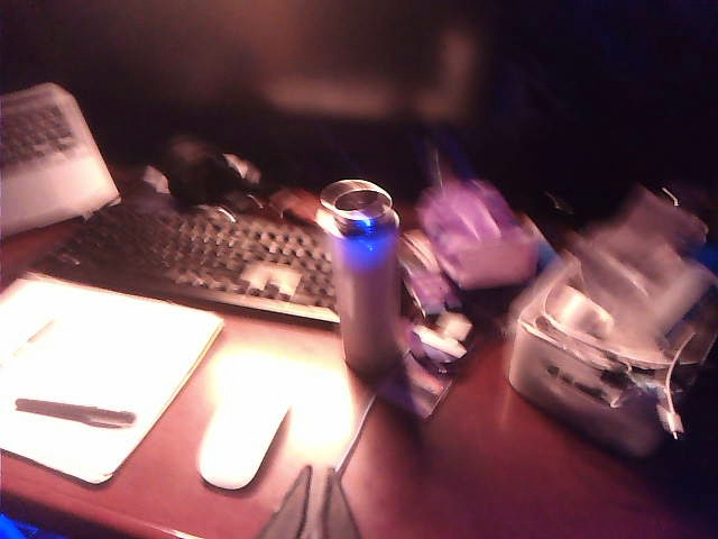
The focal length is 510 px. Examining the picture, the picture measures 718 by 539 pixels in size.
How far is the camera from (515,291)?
62.9 centimetres

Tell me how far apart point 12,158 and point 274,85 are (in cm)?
44.3

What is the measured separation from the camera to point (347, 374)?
1.834ft

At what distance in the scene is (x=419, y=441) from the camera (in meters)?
0.489

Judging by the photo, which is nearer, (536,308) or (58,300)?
(536,308)

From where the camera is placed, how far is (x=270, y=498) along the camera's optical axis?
45.2cm

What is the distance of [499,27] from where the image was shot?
0.679m

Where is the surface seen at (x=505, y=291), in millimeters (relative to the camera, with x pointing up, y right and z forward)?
(-25, 169, 629)

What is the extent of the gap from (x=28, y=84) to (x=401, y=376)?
83.5cm

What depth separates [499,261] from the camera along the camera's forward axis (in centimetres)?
60.5

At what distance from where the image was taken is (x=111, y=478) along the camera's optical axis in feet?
1.550

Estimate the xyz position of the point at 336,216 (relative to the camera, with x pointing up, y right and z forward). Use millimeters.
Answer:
(49, -29, 451)

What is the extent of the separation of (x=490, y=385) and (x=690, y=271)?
9.00 inches

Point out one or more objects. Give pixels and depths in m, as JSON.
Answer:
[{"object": "white flask", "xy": [365, 282], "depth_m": 0.481}, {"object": "white mouse", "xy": [241, 439], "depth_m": 0.489}]

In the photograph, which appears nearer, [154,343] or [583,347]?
[583,347]

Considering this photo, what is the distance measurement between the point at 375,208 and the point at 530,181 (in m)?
0.448

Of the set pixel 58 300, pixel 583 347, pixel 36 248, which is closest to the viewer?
pixel 583 347

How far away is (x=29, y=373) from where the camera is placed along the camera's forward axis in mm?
570
